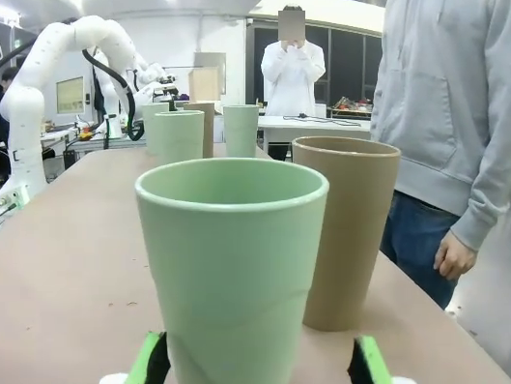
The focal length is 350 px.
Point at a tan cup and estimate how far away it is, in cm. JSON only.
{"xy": [345, 238], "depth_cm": 25.7}
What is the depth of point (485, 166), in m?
0.53
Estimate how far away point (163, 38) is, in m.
5.05
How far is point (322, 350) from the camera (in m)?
0.28
